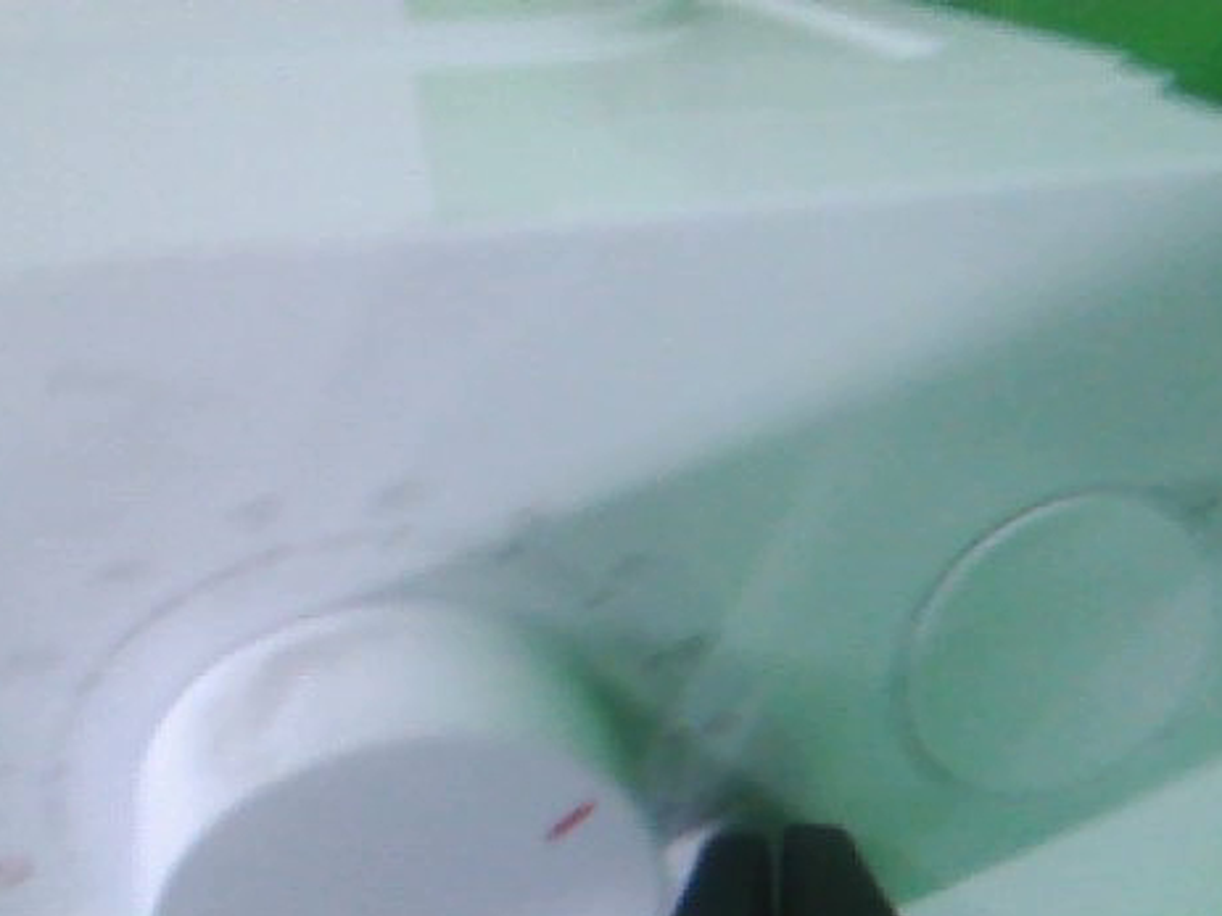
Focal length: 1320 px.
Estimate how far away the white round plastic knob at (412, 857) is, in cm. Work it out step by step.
Real size ≈ 3.8 cm
Edge pixels: (138, 800), (662, 910)
Apparent size = √((662 - 138)² + (910 - 800)²) = 535 px
Depth = focal length · real size / apparent size = 1320 · 3.8 / 535 = 9.4 cm
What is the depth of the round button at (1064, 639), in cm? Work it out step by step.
Real size ≈ 3.1 cm
Edge pixels: (921, 747), (1196, 541)
Apparent size = √((1196 - 921)² + (747 - 541)²) = 344 px
Depth = focal length · real size / apparent size = 1320 · 3.1 / 344 = 11.9 cm
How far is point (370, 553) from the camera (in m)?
0.095
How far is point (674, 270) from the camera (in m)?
0.093
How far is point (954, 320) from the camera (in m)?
0.102
